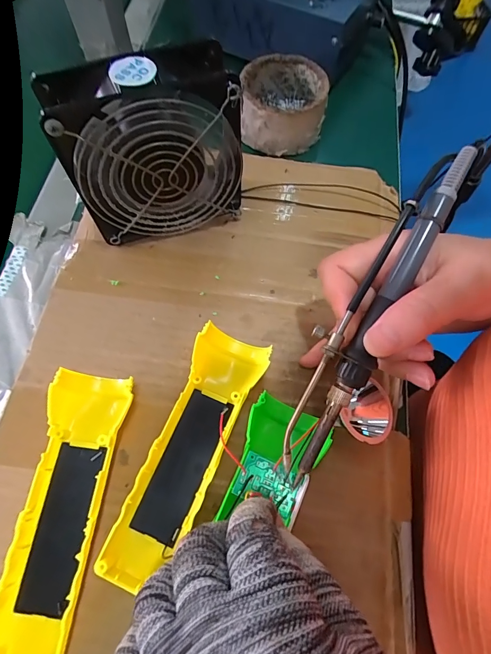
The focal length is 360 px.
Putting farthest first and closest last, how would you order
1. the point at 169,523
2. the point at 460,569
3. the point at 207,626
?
the point at 169,523 > the point at 460,569 > the point at 207,626

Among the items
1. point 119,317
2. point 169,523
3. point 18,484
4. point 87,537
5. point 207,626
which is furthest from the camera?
point 169,523

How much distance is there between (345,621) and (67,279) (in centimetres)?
28.8

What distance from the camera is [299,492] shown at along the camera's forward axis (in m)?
0.21

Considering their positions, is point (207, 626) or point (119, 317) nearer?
point (207, 626)

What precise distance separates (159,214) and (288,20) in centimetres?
26.6

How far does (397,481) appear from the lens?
24.2 cm

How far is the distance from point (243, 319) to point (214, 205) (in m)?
0.10

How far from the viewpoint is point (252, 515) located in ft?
0.52

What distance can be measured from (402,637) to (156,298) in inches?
10.81

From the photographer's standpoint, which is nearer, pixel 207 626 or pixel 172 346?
pixel 207 626

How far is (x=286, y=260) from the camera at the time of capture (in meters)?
0.31

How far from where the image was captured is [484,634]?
154 millimetres

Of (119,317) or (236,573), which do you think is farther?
(119,317)

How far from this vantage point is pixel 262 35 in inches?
15.81

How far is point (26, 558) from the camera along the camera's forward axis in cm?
21.0

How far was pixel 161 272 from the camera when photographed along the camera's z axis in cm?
30.3

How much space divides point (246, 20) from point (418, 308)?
406 millimetres

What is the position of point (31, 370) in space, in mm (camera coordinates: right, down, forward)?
(-158, 32, 266)

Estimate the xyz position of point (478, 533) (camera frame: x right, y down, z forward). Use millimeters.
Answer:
(112, 100, 173)

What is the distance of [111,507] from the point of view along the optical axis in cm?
22.9

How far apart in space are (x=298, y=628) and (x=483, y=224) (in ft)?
5.77

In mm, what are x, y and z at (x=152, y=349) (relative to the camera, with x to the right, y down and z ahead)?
(-70, 17, 274)
